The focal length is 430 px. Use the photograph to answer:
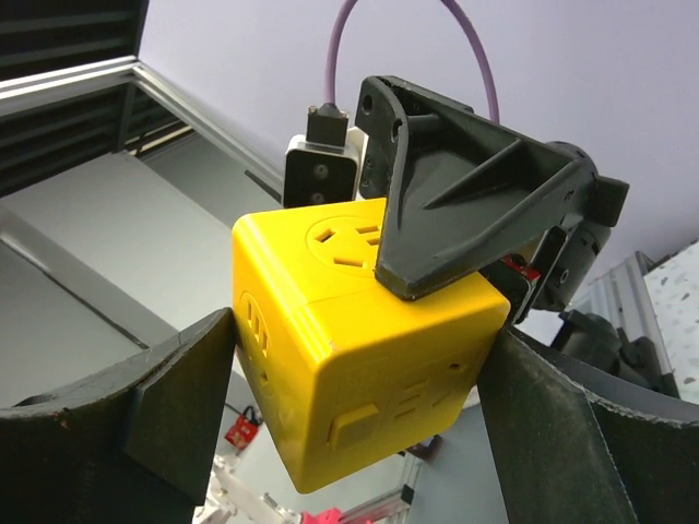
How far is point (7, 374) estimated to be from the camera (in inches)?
92.73

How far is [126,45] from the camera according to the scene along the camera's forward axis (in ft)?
7.570

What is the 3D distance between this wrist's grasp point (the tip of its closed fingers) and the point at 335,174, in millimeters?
114

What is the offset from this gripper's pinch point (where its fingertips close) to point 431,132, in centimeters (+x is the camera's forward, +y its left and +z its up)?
(1.4, -2.9, 7.0)

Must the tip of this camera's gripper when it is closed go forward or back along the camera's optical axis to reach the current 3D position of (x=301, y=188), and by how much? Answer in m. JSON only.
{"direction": "forward", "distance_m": 0.095}

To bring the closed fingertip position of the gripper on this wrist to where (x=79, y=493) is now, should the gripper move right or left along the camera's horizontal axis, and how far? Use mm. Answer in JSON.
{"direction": "left", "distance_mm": 43}

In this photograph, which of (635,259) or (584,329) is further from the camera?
(635,259)

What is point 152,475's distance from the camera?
0.089 metres

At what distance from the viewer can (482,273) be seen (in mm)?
177

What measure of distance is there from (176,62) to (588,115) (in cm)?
70.5

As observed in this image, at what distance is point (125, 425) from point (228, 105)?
81.5 centimetres

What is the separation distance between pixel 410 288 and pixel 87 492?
2.79 inches

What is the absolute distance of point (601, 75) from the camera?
0.579m

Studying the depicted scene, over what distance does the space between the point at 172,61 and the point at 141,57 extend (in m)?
0.071

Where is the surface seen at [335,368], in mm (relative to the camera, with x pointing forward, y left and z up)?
(89, 5, -21)

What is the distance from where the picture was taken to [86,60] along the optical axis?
7.306 feet

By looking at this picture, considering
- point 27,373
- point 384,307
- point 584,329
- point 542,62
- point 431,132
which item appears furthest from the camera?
point 27,373

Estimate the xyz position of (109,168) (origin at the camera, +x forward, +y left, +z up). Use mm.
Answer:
(2922, 1705, 686)

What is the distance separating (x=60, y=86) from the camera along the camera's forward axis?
668 mm

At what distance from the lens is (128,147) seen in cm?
310.1

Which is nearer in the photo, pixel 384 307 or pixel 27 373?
pixel 384 307

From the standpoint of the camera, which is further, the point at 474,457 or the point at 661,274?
the point at 474,457

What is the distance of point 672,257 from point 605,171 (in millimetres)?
176

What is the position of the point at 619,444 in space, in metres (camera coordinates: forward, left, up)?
(0.065, -0.040, -0.027)

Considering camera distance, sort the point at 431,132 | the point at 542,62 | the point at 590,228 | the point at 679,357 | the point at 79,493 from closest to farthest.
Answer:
the point at 79,493
the point at 431,132
the point at 590,228
the point at 679,357
the point at 542,62

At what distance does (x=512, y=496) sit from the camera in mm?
111

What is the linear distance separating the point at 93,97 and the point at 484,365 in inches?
120.30
